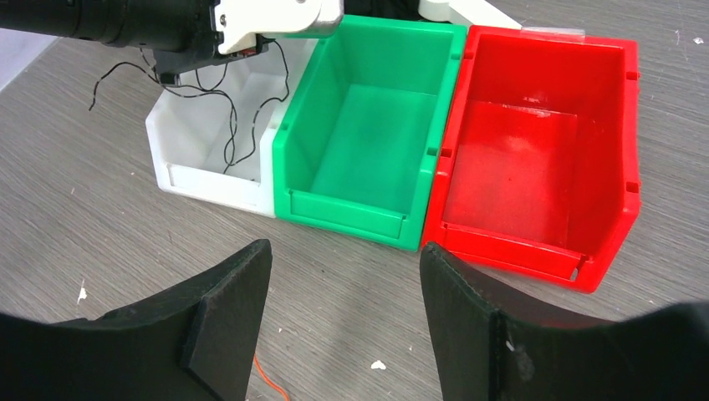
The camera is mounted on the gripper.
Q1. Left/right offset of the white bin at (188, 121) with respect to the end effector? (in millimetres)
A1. left by 147 millimetres

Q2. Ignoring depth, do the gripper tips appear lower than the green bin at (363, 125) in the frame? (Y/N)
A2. Y

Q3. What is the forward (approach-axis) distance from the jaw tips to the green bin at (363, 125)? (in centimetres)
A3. 20.9 centimetres

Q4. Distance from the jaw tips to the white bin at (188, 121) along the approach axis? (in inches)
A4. 7.6 inches

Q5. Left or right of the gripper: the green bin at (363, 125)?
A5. right

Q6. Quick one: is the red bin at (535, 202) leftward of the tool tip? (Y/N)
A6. N

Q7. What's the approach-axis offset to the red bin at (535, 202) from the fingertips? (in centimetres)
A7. 11.2 centimetres

